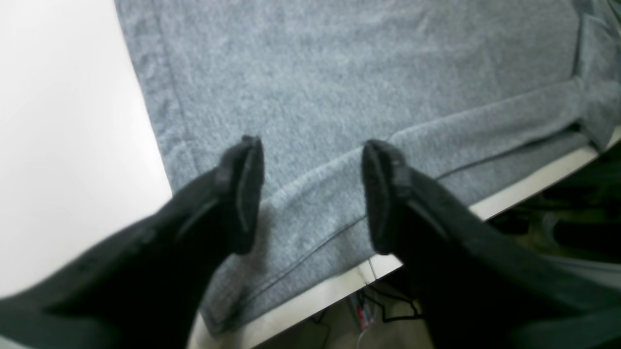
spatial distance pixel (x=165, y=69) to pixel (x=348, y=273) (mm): 220
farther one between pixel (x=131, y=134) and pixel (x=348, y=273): pixel (x=348, y=273)
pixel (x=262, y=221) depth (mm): 207
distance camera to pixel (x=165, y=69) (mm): 204
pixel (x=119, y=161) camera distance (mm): 187
